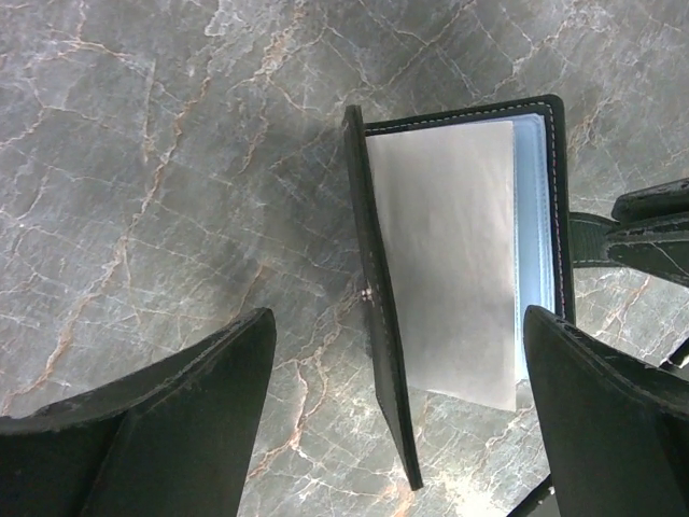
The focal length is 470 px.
the card holder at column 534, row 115 side-to-side offset from the fingertips	right by 4.6 centimeters
the card holder distance along gripper axis	5.5 centimeters
